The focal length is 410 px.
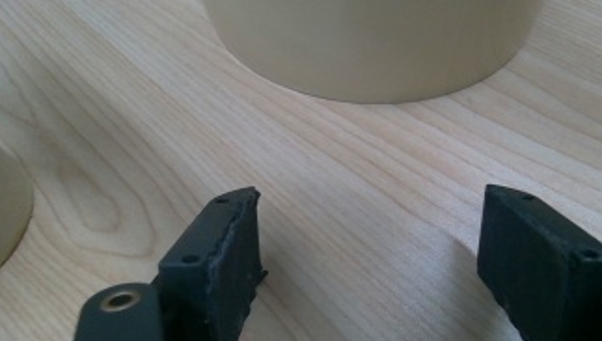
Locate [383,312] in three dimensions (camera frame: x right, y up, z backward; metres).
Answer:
(0.020, -0.035, -0.098)

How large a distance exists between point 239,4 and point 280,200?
0.200 feet

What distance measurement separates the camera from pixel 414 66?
4.85 inches

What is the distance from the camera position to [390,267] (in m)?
0.104

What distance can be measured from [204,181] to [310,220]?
3.5 centimetres

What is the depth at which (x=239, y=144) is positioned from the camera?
0.130 meters

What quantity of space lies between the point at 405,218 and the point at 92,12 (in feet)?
0.492

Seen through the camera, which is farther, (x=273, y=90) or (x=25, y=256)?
(x=273, y=90)

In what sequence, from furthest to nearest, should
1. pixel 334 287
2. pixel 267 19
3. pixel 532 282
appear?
pixel 267 19
pixel 334 287
pixel 532 282

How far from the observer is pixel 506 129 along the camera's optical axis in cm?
12.6

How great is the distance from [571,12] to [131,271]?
0.183 m

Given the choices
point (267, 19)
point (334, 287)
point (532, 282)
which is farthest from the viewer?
point (267, 19)

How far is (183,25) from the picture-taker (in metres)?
0.165

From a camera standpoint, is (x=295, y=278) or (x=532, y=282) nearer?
(x=532, y=282)

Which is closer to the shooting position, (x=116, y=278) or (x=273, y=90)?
(x=116, y=278)

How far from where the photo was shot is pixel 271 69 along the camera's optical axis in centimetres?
14.0

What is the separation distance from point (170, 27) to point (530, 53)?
0.137 meters

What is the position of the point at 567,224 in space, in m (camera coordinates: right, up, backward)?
(0.047, -0.009, -0.067)

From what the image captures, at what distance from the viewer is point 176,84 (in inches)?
5.77

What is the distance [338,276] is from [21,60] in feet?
0.466

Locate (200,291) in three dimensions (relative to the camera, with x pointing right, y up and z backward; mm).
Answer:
(-15, -19, -63)

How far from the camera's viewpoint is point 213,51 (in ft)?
0.509

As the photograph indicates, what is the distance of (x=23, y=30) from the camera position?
0.553ft
